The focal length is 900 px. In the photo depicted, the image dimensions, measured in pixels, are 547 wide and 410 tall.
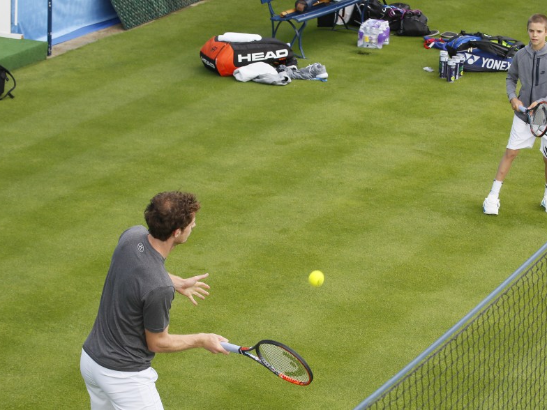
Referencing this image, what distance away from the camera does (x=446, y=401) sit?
7326mm

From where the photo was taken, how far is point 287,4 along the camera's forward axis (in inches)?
794

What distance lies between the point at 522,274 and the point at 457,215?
1.46m

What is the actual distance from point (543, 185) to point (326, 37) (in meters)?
7.54

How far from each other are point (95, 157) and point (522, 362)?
663 cm

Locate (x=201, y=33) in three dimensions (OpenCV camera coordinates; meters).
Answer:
(-1.43, -3.42, 17.93)

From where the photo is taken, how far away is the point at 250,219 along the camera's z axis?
10.5 metres

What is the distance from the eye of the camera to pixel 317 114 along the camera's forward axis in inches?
548

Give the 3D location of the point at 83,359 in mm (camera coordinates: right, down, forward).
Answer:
(-1198, 974, 5647)

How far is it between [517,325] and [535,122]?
9.66ft

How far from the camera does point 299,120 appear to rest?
13671 mm

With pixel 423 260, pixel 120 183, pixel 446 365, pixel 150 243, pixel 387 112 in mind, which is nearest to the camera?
pixel 150 243

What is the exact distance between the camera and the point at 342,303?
878 centimetres

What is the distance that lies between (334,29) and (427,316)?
36.2 feet

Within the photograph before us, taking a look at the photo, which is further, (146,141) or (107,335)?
(146,141)

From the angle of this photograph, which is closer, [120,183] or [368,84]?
[120,183]

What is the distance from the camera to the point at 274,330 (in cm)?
827

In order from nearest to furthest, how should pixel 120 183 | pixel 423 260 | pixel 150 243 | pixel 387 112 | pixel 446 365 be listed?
pixel 150 243
pixel 446 365
pixel 423 260
pixel 120 183
pixel 387 112

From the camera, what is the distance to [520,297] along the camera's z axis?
886 cm

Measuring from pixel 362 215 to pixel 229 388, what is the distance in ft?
12.5

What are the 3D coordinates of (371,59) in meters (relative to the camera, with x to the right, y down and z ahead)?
(1.82, -2.70, 16.70)

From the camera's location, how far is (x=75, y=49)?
668 inches

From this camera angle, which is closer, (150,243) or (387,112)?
(150,243)
